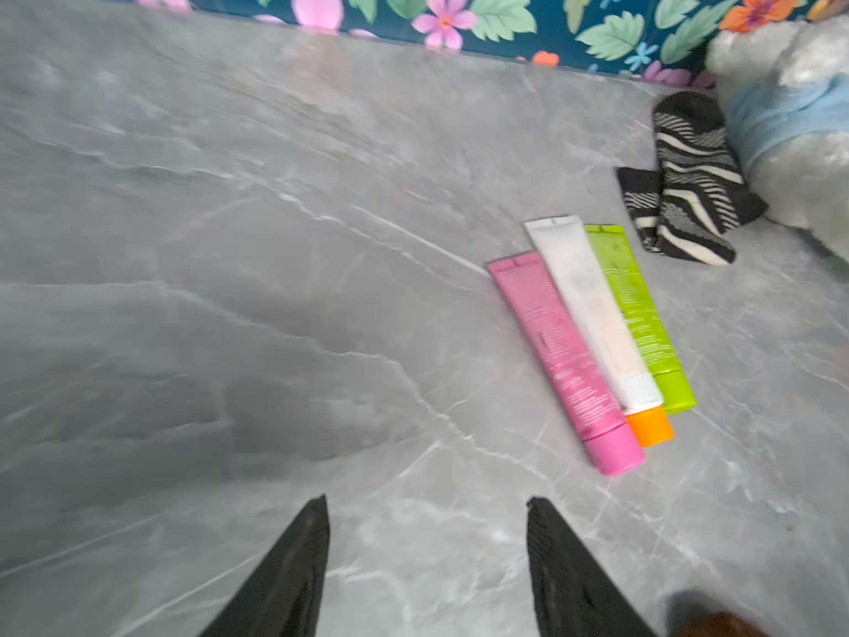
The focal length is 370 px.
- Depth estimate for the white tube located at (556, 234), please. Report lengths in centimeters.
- The camera is 29.7 cm from the white tube located at (556, 234).
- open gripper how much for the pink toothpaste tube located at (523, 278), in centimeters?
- My estimate is 3.2 cm.
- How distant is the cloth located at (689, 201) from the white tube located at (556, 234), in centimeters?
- approx 14.8 cm
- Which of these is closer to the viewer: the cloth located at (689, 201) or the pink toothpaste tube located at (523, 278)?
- That's the pink toothpaste tube.
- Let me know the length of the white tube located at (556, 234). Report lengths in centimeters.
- 15.4 cm, roughly.
